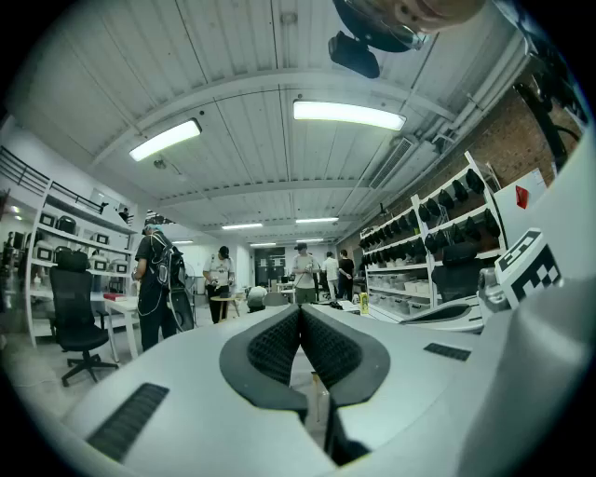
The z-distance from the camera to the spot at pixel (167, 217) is 3.23 m.
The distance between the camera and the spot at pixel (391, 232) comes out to 2.47 m.
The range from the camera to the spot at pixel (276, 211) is 4.30 m.
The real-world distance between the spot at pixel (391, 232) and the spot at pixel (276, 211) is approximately 3.19 m.
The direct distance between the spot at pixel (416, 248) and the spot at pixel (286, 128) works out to 2.57 m.
